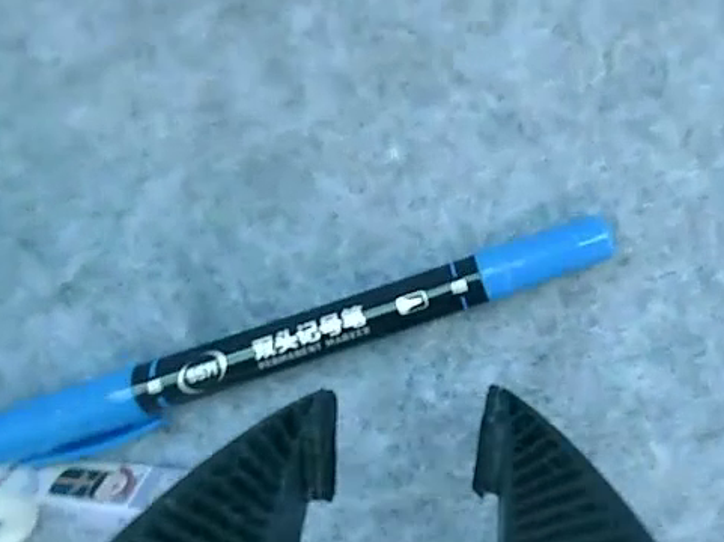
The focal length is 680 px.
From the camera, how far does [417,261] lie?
0.137 m

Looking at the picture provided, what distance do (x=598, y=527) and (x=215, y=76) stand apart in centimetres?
10.0

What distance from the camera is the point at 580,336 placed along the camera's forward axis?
141mm

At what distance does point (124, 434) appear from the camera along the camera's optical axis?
15.2cm

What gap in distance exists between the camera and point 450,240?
0.135m

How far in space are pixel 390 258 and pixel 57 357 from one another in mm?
77

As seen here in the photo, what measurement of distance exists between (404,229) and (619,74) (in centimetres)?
4.9

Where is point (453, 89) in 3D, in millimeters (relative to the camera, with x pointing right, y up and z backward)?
(17, 34, -126)

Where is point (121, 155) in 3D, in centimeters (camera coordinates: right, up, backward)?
(-4.7, 2.2, -13.5)

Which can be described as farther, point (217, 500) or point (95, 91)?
point (95, 91)

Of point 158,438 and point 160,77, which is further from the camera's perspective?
point 158,438

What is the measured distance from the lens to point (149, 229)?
5.50 inches

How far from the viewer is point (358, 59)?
0.412ft

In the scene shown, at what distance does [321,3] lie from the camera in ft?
0.404

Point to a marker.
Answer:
(309, 333)

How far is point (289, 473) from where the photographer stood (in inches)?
4.15

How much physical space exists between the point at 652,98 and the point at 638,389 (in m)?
0.061

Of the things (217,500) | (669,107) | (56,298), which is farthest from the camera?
(56,298)
